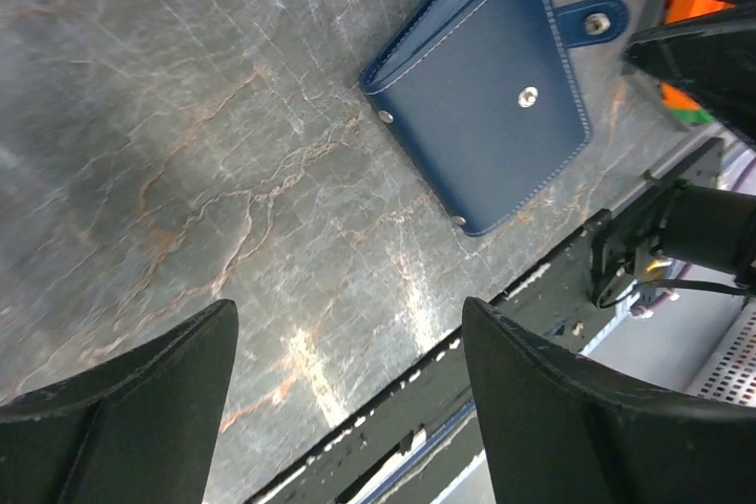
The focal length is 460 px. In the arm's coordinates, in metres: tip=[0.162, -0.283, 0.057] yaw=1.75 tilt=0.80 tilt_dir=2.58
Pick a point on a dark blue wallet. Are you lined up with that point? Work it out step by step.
Dark blue wallet: pixel (468, 81)
Going straight down, the gripper lands at: (280, 267)
Gap right in the image ≈ 0.073 m
Gap up in the image ≈ 0.072 m
Image right, in the arm's axes = (cos(yaw), sin(yaw)) = (cos(1.75), sin(1.75)) = (-0.178, 0.984)
Image up, in the arm's axes = (-sin(yaw), cos(yaw)) = (-0.984, -0.178)
Move = gap right * image right + gap up * image up = 0.073 * (-0.178, 0.984) + 0.072 * (-0.984, -0.178) = (-0.084, 0.059) m
Target = tip + move = (0.162, -0.283) + (-0.084, 0.059) = (0.078, -0.224) m
Length of the move = sqrt((-0.084)^2 + 0.059^2) = 0.103 m
Lined up (within 0.02 m)? 0.103 >= 0.02, so no
